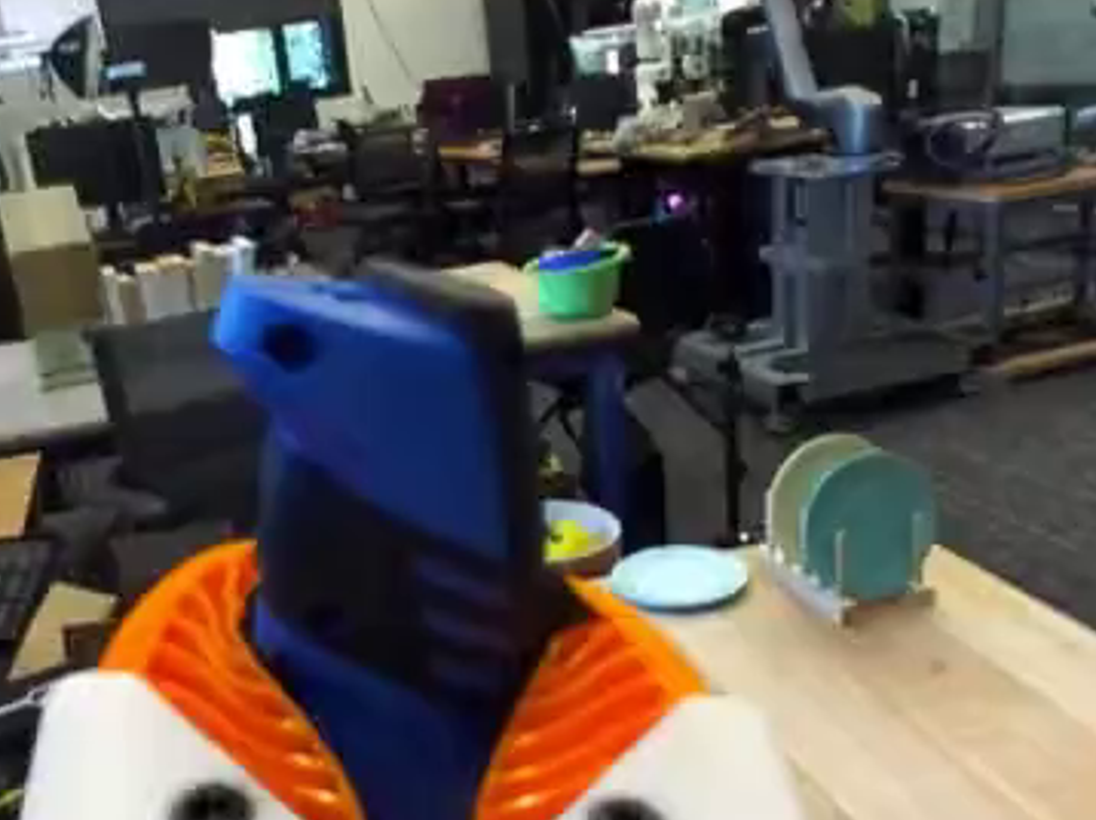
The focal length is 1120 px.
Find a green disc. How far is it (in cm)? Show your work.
Pixel: (870, 506)
Opposite edges: (867, 454), (867, 598)
Size in pixels = 598 − 454 = 144 px
Actual size ≈ 11.3 cm
Depth = focal length × actual size ÷ size in pixels = 1120 × 11.3 ÷ 144 = 87.9 cm
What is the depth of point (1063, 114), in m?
3.836
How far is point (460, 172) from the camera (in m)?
5.537
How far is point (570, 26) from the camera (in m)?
5.355
